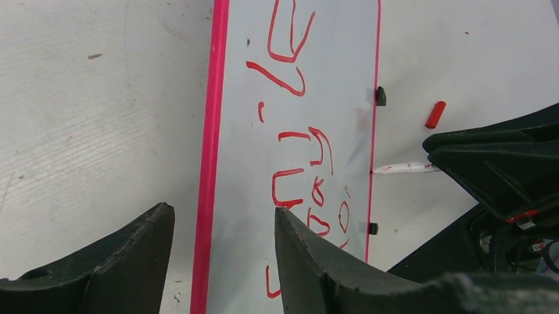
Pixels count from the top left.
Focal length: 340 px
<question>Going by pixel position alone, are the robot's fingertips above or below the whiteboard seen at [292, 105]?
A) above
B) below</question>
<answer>B</answer>
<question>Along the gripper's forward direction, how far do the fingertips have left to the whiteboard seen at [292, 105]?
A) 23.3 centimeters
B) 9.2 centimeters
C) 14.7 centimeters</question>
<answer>B</answer>
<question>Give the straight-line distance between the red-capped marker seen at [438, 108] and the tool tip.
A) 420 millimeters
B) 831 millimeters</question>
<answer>A</answer>
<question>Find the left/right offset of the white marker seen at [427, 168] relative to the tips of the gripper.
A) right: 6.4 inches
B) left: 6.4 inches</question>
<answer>A</answer>
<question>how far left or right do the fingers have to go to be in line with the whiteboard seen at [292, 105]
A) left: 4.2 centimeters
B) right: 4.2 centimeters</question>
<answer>B</answer>
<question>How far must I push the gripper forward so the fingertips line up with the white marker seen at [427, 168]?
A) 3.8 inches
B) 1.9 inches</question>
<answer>A</answer>
